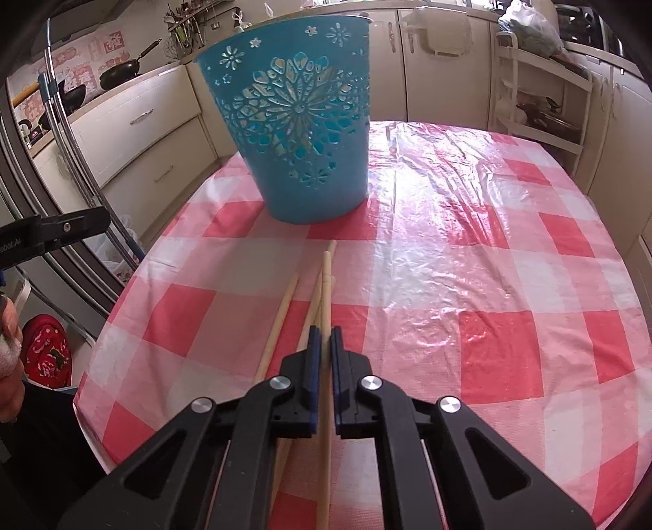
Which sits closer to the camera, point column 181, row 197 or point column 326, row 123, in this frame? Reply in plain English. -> Between point column 181, row 197 and point column 326, row 123, the lens is nearest to point column 326, row 123.
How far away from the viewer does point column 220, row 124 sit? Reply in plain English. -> From the viewpoint of this photo, point column 220, row 124 is 113.2 cm away.
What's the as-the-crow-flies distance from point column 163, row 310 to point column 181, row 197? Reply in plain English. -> The 3D distance between point column 163, row 310 and point column 181, row 197 comes to 126.8 cm.
